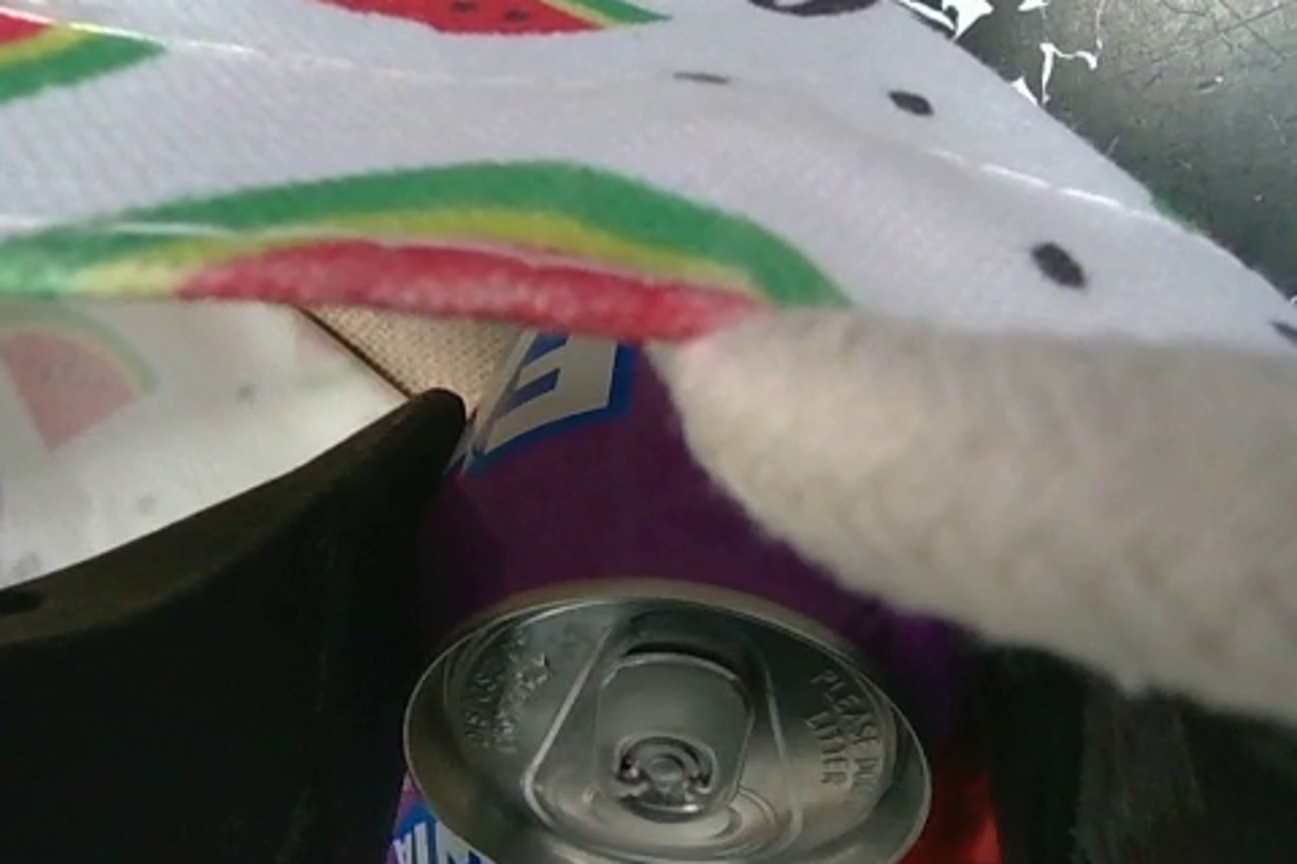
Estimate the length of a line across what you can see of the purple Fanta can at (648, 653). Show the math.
True size ≈ 5.3 cm
Edge pixels: (427, 627), (954, 689)
Apparent size = √((954 − 427)² + (689 − 627)²) = 531 px
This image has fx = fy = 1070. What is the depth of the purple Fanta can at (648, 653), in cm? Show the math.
Depth = focal length × true size ÷ apparent size = 1070 × 5.3 ÷ 531 = 10.7 cm
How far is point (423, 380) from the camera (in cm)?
22.8
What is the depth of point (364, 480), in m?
0.104
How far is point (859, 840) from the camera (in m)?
0.113
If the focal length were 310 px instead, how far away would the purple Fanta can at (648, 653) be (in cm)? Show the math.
Depth = focal length × true size ÷ apparent size = 310 × 5.3 ÷ 531 = 3.1 cm
